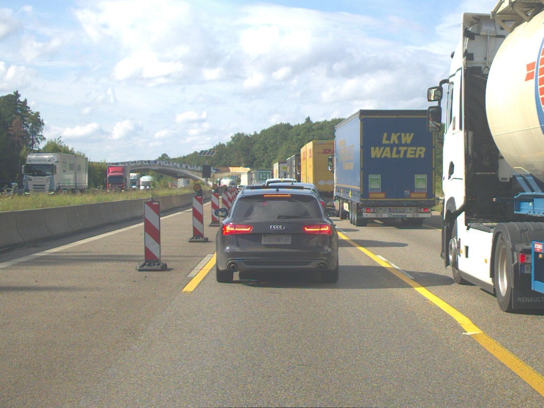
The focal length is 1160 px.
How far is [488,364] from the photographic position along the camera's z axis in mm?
9865

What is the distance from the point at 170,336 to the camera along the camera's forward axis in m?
11.6

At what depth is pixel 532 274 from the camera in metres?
12.5

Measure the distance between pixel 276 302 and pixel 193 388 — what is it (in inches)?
241

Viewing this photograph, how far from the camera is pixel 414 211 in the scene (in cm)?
3935

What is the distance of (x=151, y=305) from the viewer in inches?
570

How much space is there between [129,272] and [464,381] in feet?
37.8

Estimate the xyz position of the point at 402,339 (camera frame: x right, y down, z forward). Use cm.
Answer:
(129, 133, 1149)

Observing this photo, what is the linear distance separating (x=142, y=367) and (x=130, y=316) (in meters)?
3.54

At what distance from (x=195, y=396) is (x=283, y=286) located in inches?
350

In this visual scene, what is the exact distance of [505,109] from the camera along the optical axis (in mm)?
14049

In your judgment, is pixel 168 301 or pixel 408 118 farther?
pixel 408 118

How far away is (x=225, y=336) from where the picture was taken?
11.6 meters

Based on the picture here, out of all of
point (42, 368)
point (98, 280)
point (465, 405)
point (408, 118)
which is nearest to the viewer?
point (465, 405)

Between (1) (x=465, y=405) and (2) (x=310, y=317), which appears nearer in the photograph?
(1) (x=465, y=405)

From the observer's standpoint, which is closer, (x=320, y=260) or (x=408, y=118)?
(x=320, y=260)

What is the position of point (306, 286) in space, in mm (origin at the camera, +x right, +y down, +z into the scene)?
(513, 1209, 17184)

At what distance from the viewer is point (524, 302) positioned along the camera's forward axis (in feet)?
43.4

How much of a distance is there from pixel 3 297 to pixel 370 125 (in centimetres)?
2470

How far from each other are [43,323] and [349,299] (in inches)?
172

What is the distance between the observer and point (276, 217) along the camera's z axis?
1689 centimetres

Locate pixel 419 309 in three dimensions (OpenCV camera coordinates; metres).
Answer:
(1.80, 1.28, 14.21)

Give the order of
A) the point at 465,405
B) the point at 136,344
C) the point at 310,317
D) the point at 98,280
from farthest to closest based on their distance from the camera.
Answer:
the point at 98,280, the point at 310,317, the point at 136,344, the point at 465,405
